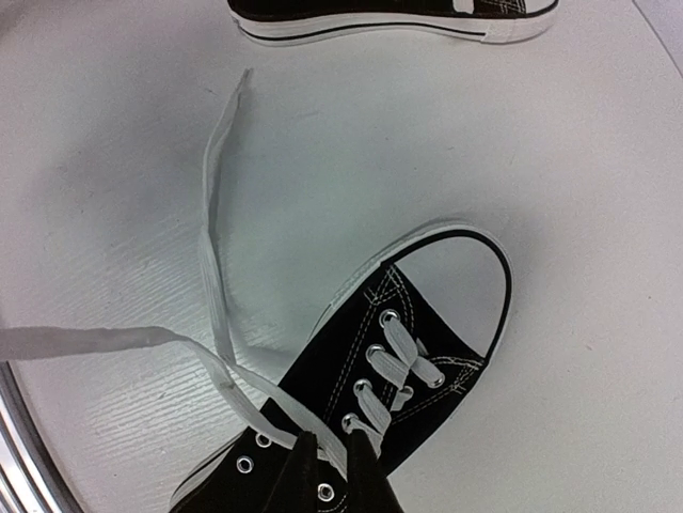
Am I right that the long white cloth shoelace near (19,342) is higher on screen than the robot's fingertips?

yes

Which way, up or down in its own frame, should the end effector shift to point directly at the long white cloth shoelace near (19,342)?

down

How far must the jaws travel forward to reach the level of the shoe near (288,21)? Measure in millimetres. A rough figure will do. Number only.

177

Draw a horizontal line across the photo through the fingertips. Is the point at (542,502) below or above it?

below

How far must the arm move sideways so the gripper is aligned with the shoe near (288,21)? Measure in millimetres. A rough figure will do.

left 30

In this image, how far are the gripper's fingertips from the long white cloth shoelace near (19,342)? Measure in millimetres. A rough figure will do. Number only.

233

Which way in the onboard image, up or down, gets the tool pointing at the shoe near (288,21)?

up

